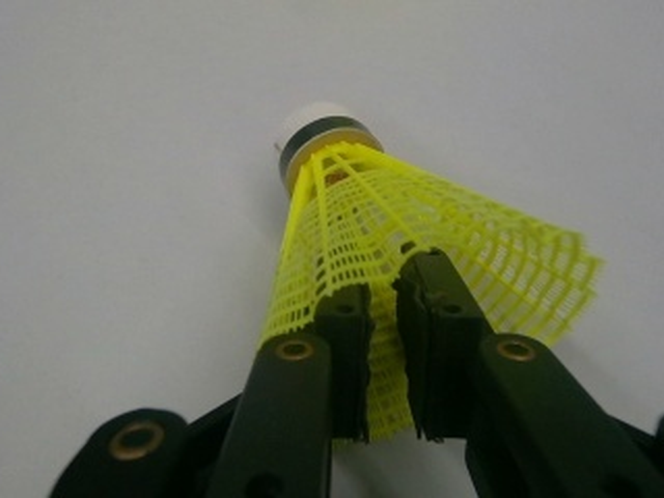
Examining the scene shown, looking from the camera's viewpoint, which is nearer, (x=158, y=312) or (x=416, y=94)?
(x=158, y=312)

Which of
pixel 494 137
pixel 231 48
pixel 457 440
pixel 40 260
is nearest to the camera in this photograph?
pixel 457 440

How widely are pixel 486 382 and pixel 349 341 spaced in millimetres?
21

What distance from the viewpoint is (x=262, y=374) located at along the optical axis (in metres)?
0.06

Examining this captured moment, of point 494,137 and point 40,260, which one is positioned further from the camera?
point 494,137

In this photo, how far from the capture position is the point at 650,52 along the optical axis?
16.5 cm

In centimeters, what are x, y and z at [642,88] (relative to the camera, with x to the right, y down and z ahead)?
(10.9, -5.6, 15.5)

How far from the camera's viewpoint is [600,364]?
106mm

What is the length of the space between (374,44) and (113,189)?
4.07 inches

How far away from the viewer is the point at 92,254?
119 mm

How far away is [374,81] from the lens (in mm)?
154

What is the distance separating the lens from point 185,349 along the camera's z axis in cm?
10.7

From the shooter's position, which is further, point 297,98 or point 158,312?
point 297,98

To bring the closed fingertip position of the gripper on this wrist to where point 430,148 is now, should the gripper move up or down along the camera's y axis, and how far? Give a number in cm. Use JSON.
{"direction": "up", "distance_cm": 3.8}

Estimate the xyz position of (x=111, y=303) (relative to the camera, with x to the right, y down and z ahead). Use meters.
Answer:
(-0.055, 0.014, 0.112)

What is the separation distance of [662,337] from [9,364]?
0.513ft

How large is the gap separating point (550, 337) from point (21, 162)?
0.15 meters

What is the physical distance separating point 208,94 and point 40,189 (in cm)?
5.9

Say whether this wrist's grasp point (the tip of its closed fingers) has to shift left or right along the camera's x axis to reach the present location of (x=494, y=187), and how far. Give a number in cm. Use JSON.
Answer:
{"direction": "right", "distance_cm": 3.7}

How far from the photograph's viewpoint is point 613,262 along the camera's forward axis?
120 millimetres

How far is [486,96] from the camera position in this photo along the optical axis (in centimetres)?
15.2

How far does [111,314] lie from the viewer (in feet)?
0.36

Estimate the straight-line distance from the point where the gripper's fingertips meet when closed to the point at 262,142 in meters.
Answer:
0.06

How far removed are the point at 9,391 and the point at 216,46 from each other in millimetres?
125

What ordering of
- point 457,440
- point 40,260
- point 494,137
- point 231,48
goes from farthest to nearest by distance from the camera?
1. point 231,48
2. point 494,137
3. point 40,260
4. point 457,440

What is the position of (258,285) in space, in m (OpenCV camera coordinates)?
(-0.019, 0.009, 0.115)

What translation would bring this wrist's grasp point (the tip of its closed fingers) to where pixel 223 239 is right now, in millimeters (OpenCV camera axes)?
(-40, -9, 10)
